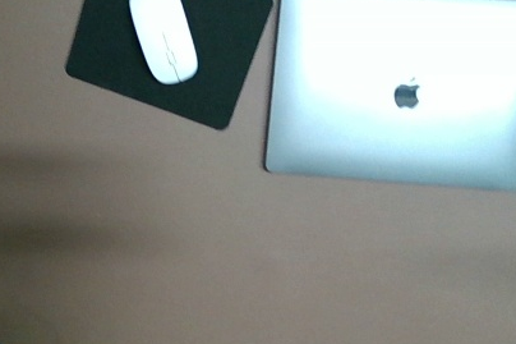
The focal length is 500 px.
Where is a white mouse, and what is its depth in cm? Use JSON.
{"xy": [157, 10], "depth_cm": 54.3}
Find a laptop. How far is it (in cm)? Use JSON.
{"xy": [401, 87], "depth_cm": 56.1}
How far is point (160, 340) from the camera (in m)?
0.664
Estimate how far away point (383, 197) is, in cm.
59.9
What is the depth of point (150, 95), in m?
0.589
